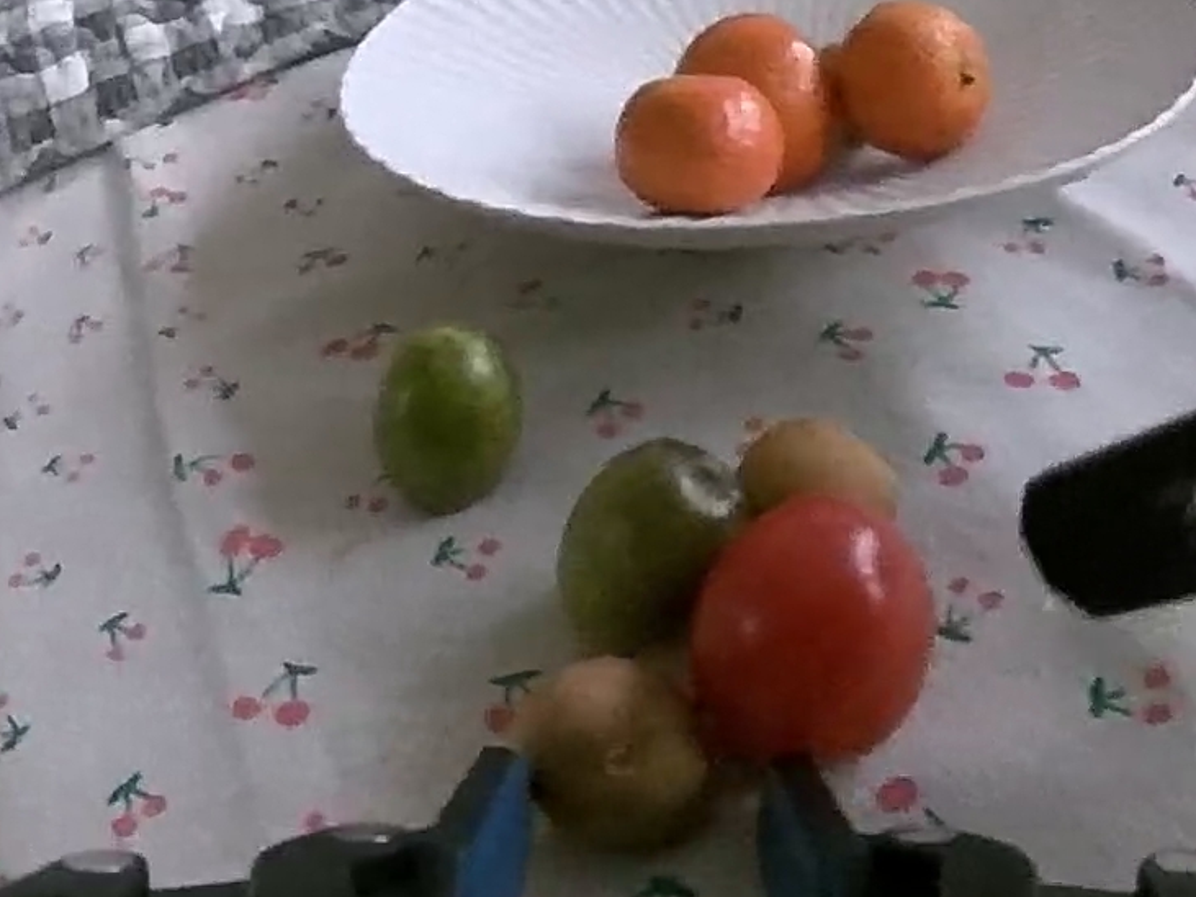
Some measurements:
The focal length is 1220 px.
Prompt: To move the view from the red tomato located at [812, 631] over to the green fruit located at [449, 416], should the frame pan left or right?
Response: Left

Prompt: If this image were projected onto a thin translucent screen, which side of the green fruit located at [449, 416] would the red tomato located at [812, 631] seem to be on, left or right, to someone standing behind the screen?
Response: Left

